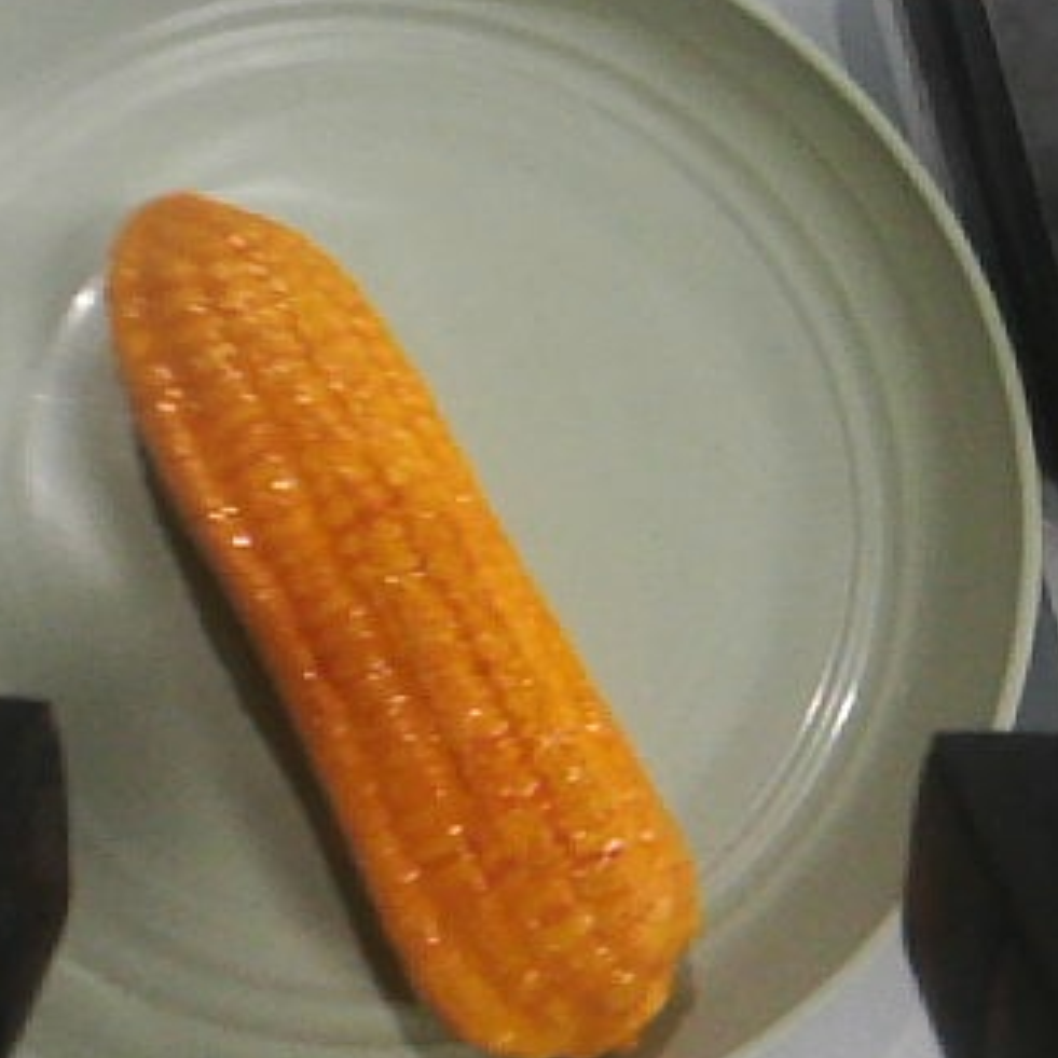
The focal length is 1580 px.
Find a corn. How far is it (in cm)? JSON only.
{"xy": [525, 871], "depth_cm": 20.7}
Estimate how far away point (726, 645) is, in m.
0.26
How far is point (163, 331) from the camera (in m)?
0.23
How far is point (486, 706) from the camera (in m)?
0.21
